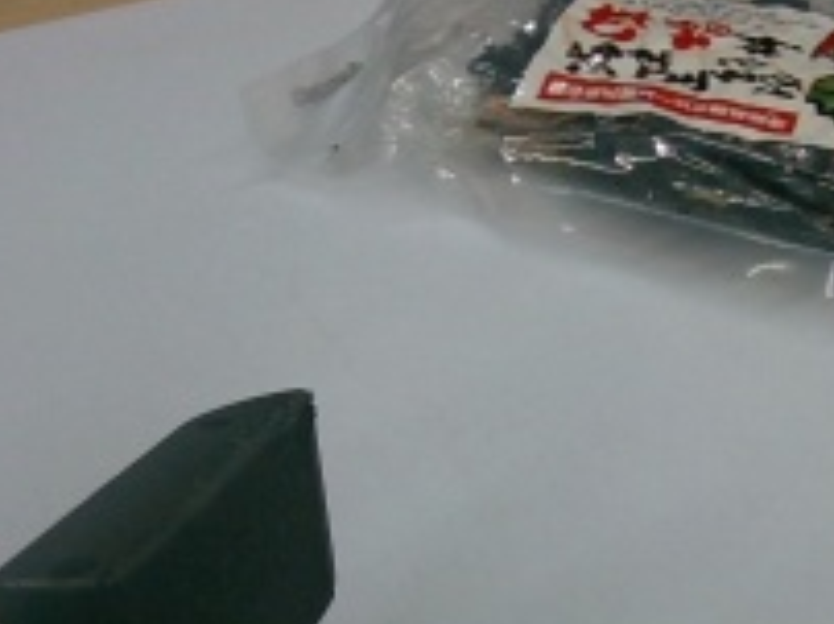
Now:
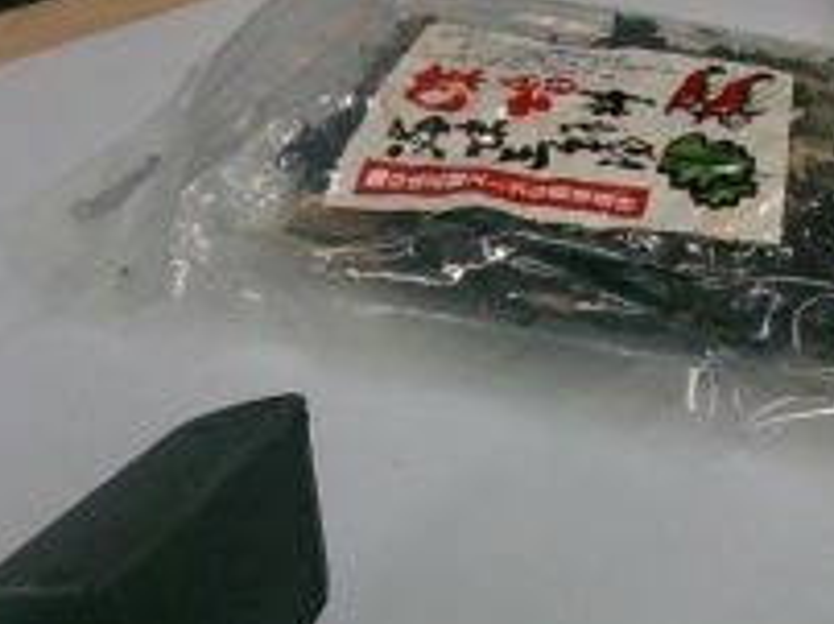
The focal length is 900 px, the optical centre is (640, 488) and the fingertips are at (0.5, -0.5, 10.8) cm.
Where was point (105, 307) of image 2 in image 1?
[320, 173]
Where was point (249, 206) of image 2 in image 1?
[447, 100]
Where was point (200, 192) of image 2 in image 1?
[407, 83]
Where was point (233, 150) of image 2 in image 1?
[435, 54]
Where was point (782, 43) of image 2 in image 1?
out of view
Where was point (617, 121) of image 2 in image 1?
[768, 60]
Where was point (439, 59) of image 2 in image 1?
[610, 1]
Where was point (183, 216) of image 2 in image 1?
[394, 101]
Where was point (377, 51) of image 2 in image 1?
out of view
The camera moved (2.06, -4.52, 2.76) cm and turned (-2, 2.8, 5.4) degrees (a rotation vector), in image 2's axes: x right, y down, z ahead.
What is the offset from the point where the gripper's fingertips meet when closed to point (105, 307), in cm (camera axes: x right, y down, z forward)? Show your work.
Match in image 1: (320, 173)
Lens distortion: small
Without the rotation = (320, 173) rotated by (2, -2.8, -5.4) degrees = (234, 166)
Disparity in y = 166 - 307 = -141 px
Pixels from centre = 166 - 488 = -322 px
Depth = (focal length * move down - pixels from centre * move ahead) / disparity = (900 * (-4.52) - (-322) * 2.76) / (-141) = (-4068 - (-888.72)) / (-141) = -3179.28 / (-141) = 22.5 cm
Right of the camera ≈ -13.5 cm
Down from the camera ≈ -4.6 cm
From the fingertips = (right, down, depth) - fingertips = (-13.5, -4.6, 22.5) - (0.5, -0.5, 10.8) = (-14.0, -4.1, 11.7) cm
Is that point where the fingertips would close? no
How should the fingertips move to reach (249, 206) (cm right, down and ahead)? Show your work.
Match in image 1: (447, 100)
Lens distortion: small
Without the rotation = (447, 100) rotated by (2, -2.8, -5.4) degrees = (359, 80)
Disparity in y = 80 - 206 = -126 px
Pixels from centre = 80 - 488 = -408 px
Depth = (focal length * move down - pixels from centre * move ahead) / disparity = (900 * (-4.52) - (-408) * 2.76) / (-126) = (-4068 - (-1126.08)) / (-126) = -2941.92 / (-126) = 23.3 cm
Right of the camera = (x - centre x) * depth / focal length = (249 - 640) * 23.3 / 900 = -10.1 cm
Down from the camera = (y - centre y) * depth / focal length = (206 - 488) * 23.3 / 900 = -7.3 cm
From the fingertips = (right, down, depth) - fingertips = (-10.1, -7.3, 23.3) - (0.5, -0.5, 10.8) = (-10.6, -6.8, 12.5) cm
Is that point where the fingertips would close? no
